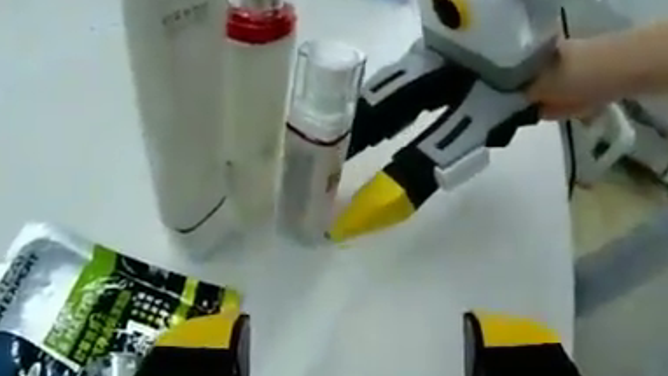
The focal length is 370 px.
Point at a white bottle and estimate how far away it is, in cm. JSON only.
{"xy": [331, 67], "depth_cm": 15.9}
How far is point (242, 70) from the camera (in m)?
0.167
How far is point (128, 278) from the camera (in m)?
0.174
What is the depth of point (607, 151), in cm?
105.5
